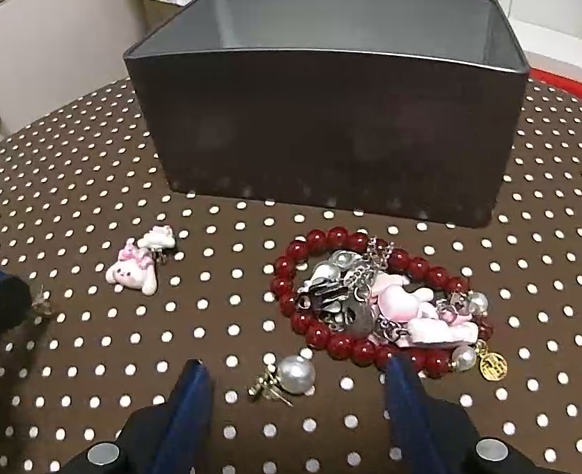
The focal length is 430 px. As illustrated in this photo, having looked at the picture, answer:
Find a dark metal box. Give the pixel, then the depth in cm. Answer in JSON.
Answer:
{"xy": [336, 138], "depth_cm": 15.0}

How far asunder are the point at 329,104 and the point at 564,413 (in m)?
0.127

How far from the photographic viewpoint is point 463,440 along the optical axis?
0.074 meters

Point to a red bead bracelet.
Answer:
(336, 340)

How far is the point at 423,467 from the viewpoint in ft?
0.245

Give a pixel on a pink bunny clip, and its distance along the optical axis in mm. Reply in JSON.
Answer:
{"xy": [136, 263], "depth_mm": 158}

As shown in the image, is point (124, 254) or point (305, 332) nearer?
point (305, 332)

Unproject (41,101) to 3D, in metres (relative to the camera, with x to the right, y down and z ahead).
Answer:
(-0.517, -0.291, 0.760)

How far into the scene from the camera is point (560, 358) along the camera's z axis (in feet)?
0.395

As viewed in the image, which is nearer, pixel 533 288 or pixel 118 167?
pixel 533 288

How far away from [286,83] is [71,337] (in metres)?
0.121

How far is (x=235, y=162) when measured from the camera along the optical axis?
17.2cm

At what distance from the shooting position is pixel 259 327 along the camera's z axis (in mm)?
142

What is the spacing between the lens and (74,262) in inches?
6.76

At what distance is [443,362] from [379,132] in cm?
7.9

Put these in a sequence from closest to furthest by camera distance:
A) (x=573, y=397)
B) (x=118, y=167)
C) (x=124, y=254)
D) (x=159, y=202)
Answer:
(x=573, y=397) → (x=124, y=254) → (x=159, y=202) → (x=118, y=167)

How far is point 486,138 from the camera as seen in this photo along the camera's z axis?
13.2 cm

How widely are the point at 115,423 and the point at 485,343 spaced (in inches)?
4.88

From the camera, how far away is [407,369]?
10.2 centimetres

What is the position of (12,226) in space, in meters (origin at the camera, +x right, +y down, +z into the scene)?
(-0.148, -0.008, 0.195)
